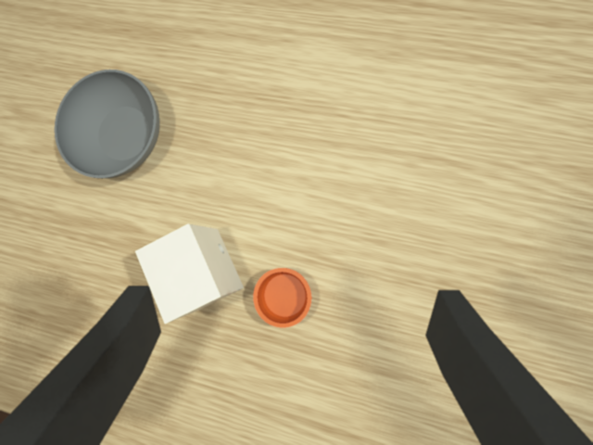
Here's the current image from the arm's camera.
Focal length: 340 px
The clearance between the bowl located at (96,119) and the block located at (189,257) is 8.6 cm.
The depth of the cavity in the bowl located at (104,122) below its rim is 3.0 cm.
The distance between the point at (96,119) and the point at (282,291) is 27.6 cm.
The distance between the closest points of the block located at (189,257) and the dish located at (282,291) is 1.6 cm.
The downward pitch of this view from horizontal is 81 degrees.
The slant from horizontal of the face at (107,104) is 34 degrees.
